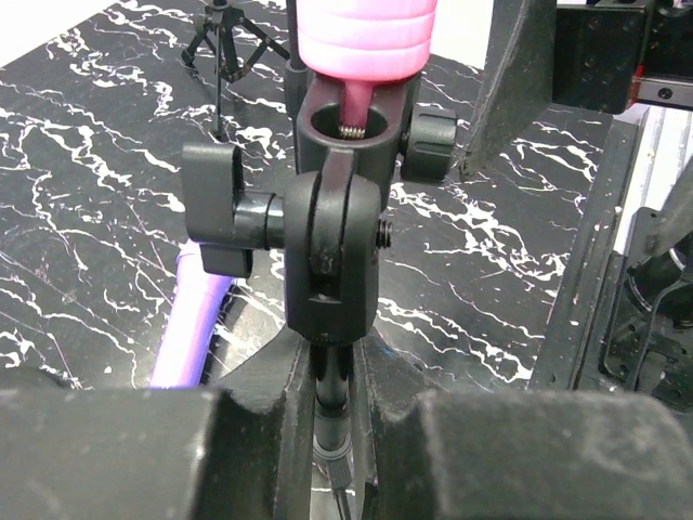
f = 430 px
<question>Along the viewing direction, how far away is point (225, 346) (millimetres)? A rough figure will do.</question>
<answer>I'd say 341 millimeters.</answer>
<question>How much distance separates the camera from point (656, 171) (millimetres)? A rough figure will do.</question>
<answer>About 470 millimeters.</answer>
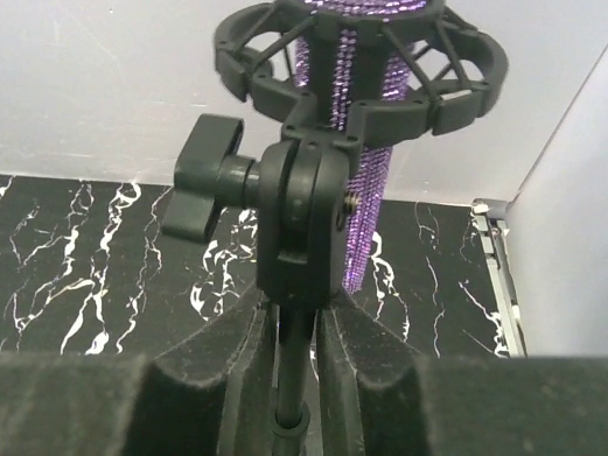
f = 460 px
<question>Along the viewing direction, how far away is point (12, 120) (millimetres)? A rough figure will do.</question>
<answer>I'd say 444 millimeters.</answer>
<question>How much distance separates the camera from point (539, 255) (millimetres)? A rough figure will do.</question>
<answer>About 433 millimeters.</answer>
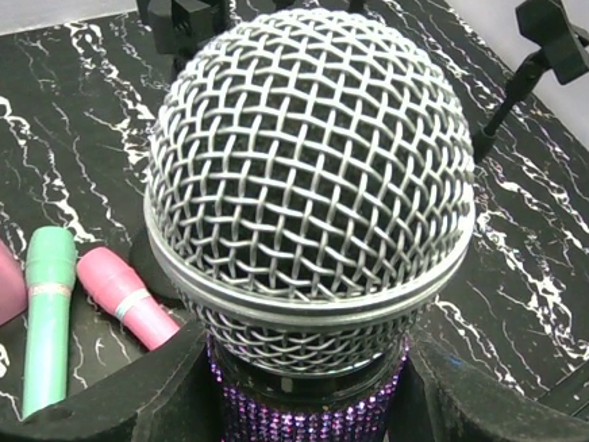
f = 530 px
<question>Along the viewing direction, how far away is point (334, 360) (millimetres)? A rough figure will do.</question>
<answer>I'd say 83 millimeters.</answer>
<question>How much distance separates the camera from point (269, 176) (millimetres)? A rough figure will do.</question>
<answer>About 68 millimeters.</answer>
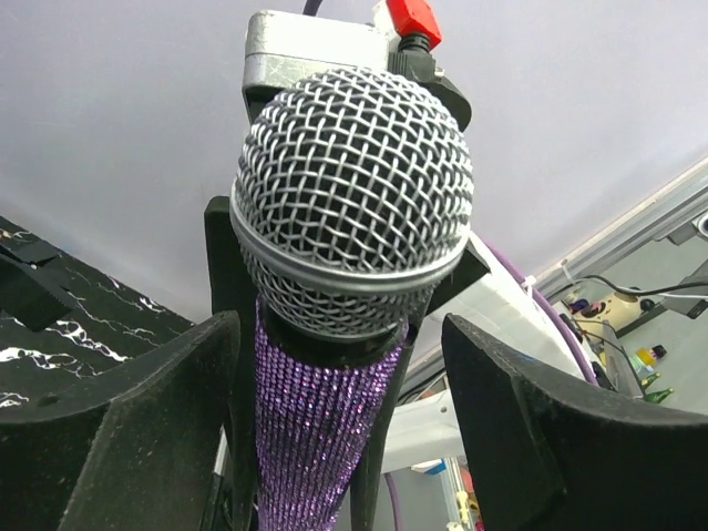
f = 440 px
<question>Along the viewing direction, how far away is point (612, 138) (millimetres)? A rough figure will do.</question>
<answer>I'd say 580 millimeters.</answer>
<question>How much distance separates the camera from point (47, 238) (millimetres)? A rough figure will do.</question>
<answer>About 582 millimeters.</answer>
